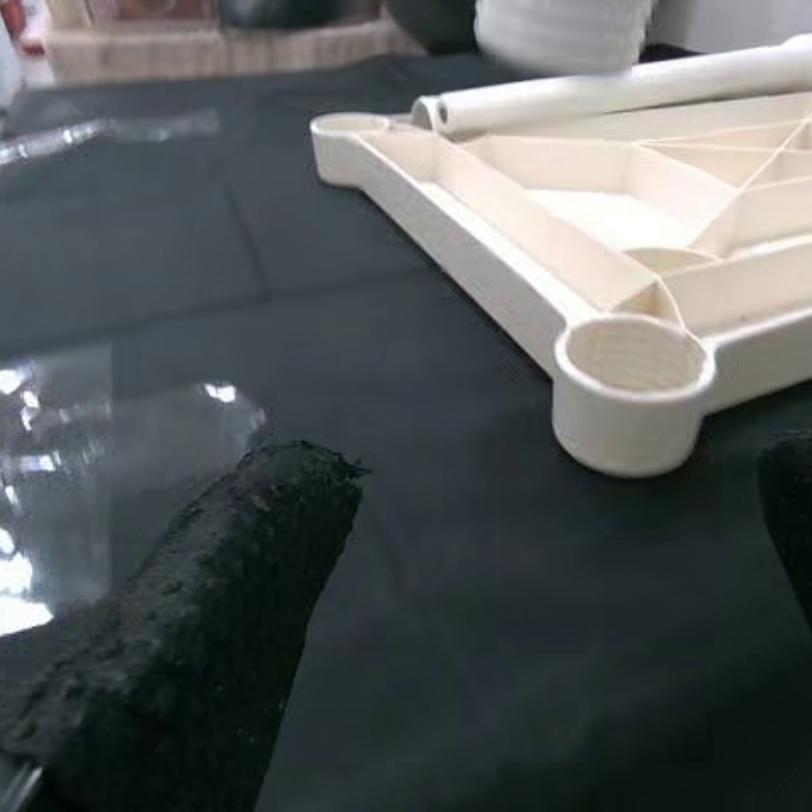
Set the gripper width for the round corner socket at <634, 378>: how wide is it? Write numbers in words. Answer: fifty millimetres
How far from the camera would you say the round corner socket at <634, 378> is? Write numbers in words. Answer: two hundred fifty-five millimetres
